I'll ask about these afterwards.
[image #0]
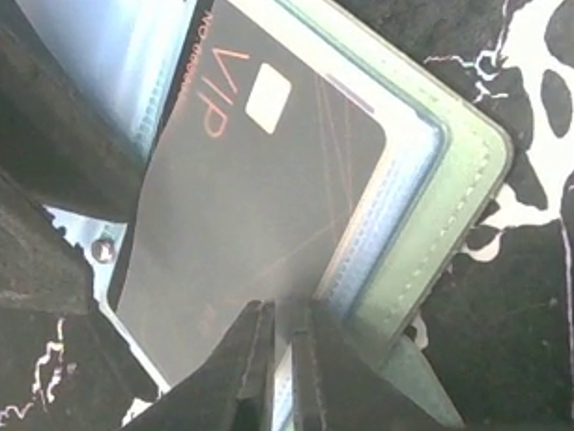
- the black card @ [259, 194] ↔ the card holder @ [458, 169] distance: 0.042 m.
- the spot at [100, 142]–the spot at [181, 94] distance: 0.025 m.
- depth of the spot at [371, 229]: 0.140 m.
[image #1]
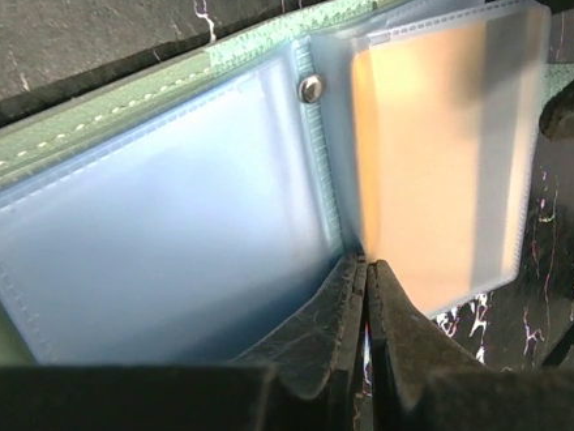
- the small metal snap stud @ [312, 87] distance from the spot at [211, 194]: 0.031 m.
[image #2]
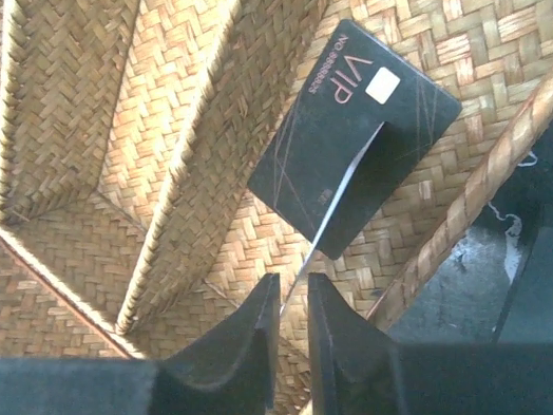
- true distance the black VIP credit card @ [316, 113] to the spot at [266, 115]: 0.020 m.
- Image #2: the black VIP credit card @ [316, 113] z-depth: 0.183 m.
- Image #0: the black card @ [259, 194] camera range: 0.157 m.
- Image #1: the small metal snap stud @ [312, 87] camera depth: 0.118 m.
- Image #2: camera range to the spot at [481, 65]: 0.150 m.
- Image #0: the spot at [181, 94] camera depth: 0.169 m.
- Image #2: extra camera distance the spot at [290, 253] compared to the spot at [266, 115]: 0.029 m.
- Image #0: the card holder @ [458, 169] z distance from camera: 0.131 m.
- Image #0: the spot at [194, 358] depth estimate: 0.178 m.
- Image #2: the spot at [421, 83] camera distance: 0.160 m.
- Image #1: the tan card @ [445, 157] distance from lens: 0.141 m.
